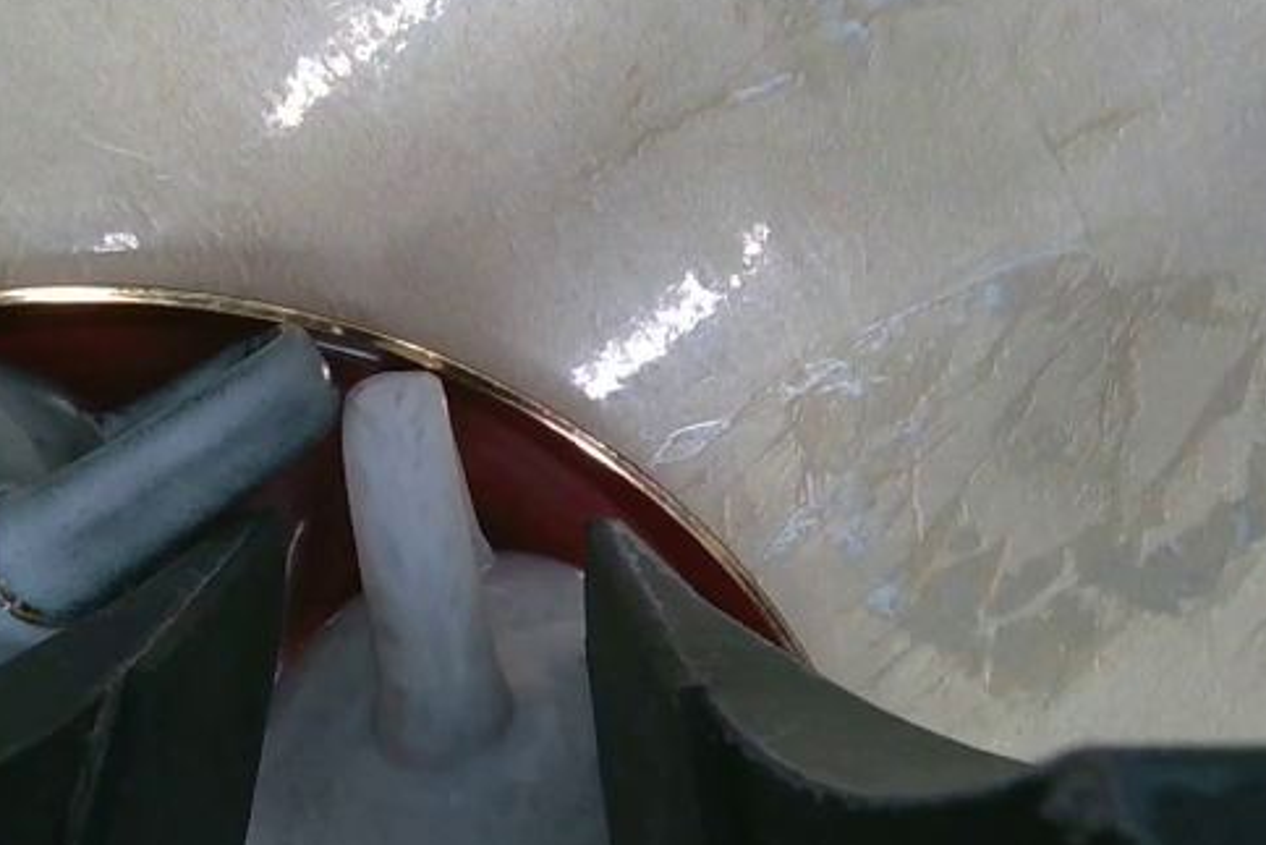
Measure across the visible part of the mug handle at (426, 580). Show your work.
Physical size ≈ 5.7 cm
Edges: (403, 373), (448, 763)
Size in the image = √((448 - 403)² + (763 - 373)²) = 393 px
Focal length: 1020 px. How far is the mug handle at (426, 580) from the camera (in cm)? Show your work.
Distance from the camera = focal length · physical size / size in the image = 1020 · 5.7 / 393 = 14.8 cm
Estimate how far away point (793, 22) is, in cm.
19.3
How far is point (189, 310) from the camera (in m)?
0.169
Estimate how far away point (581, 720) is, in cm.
13.7
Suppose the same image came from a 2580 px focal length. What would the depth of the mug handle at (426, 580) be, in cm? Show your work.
Distance from the camera = focal length · physical size / size in the image = 2580 · 5.7 / 393 = 37.4 cm
